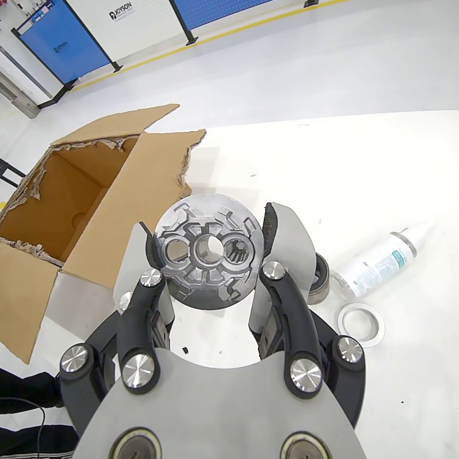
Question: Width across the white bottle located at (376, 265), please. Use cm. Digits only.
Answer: 4.0

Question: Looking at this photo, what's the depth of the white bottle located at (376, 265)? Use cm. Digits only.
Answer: 26.1

